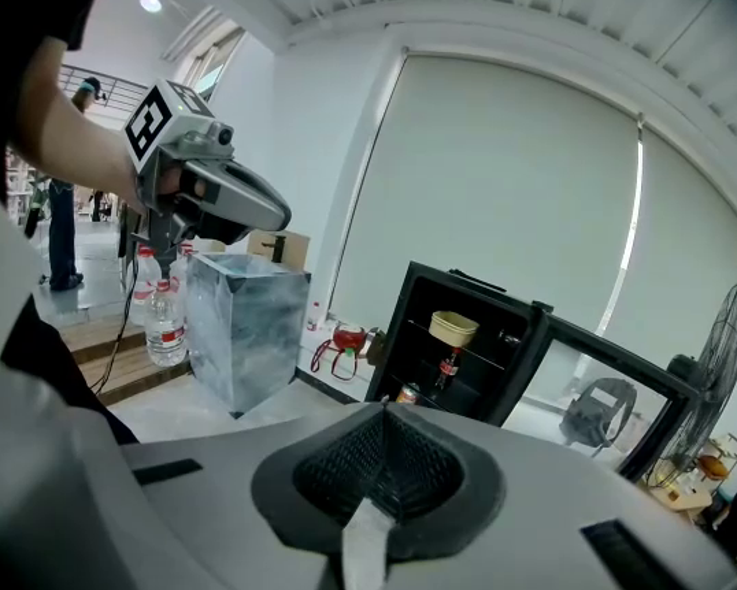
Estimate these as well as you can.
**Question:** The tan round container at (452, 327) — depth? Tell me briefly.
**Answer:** Maybe 516 mm.

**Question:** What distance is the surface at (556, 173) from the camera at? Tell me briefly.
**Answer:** Looks like 873 mm.

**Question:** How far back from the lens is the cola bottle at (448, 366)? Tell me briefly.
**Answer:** Roughly 645 mm.

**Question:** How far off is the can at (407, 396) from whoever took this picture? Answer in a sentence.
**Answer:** That's 659 mm.

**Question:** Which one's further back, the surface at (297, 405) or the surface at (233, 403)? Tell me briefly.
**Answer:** The surface at (297, 405).

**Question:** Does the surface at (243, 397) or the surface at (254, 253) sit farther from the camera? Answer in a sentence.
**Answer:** The surface at (254, 253), it's more distant.

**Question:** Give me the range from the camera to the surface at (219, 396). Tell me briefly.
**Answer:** 1014 mm from the camera.

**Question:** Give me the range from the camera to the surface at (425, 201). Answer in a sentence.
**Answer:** I'd say 1204 mm.

